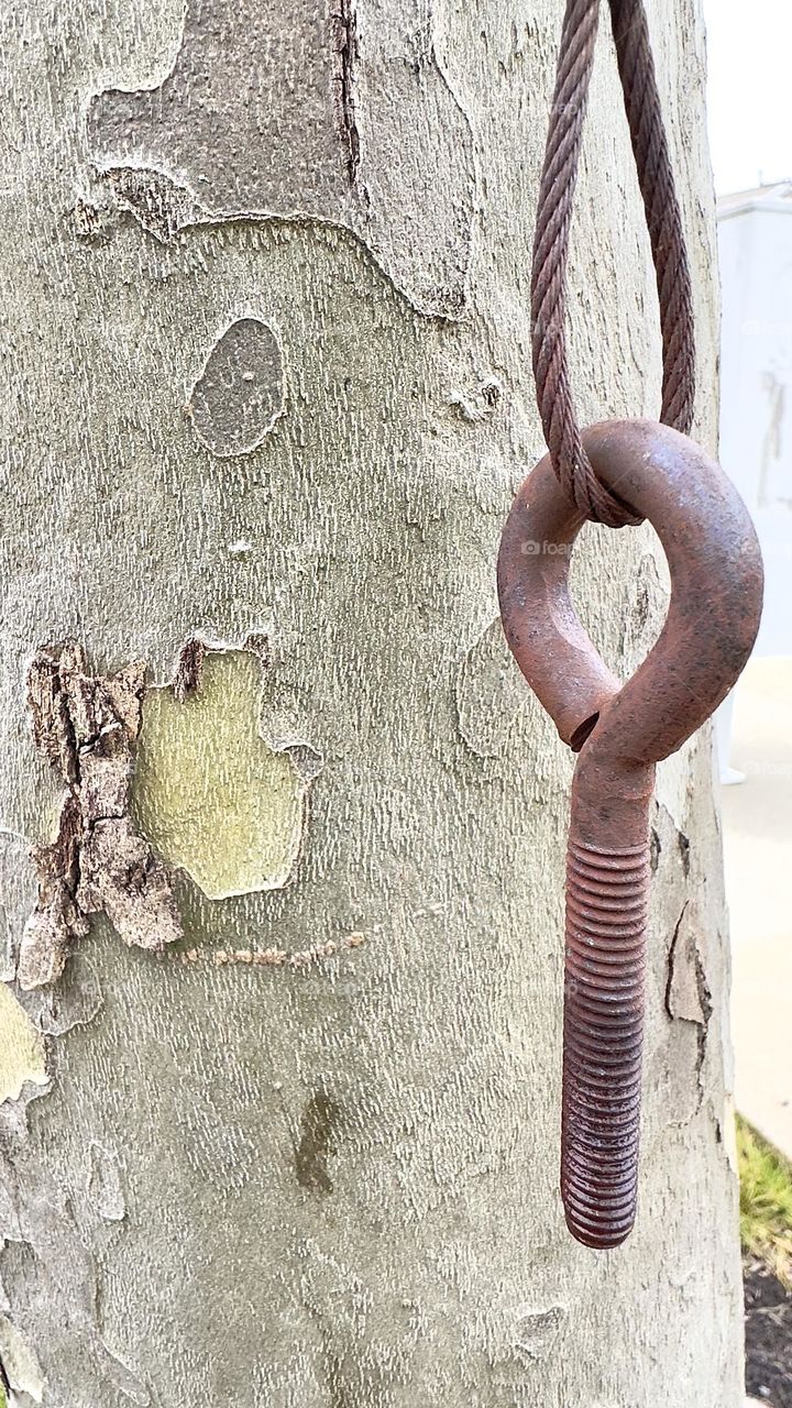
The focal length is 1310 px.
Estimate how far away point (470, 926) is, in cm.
31.0
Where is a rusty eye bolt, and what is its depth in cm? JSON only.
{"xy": [622, 759], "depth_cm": 22.6}
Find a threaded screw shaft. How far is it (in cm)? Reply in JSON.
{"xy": [603, 1040], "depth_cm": 23.9}
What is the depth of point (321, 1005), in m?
0.307
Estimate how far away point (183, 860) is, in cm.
30.0
